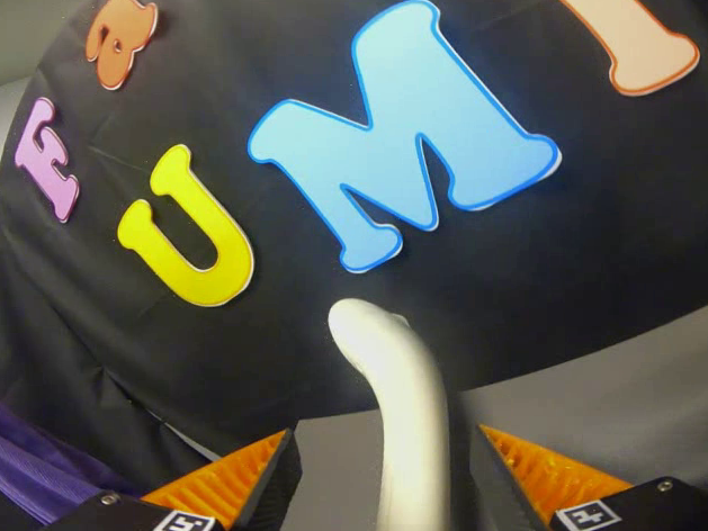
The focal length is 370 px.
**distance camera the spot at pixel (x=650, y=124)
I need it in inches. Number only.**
11.9

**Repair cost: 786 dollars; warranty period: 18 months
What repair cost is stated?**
786 dollars

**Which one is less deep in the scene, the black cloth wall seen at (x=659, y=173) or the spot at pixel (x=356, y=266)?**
black cloth wall seen at (x=659, y=173)

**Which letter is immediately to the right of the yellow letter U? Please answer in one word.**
M

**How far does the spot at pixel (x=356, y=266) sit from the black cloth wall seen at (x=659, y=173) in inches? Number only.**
17.7

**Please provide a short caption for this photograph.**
Colourful letters on black fabric

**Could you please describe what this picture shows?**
A gripper with orange ribbed fingers is near a curved, smooth white object, in front of a dark surface decorated with colourful cut-out letters.

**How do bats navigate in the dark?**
Many bats navigate by echolocation, emitting sounds and listening for the returning echoes.

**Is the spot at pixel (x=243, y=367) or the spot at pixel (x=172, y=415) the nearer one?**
spot at pixel (x=243, y=367)

